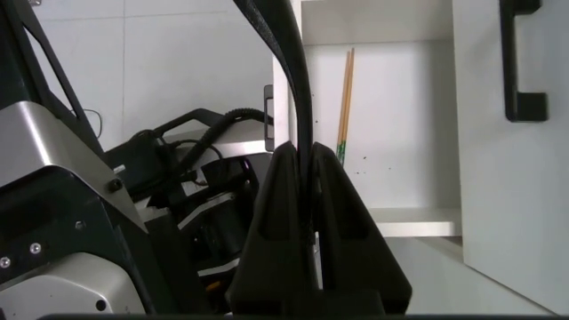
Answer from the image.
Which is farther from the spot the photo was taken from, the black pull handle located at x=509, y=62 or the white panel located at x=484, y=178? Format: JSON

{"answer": "white panel"}

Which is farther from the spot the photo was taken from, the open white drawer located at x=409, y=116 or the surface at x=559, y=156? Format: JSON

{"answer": "open white drawer located at x=409, y=116"}

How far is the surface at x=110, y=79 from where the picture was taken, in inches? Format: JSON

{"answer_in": 39.4}

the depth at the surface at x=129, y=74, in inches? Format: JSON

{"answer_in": 39.1}

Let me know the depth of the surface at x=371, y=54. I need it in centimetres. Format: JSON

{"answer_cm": 50.2}

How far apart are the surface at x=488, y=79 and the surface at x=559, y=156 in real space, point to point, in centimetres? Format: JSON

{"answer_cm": 10.1}

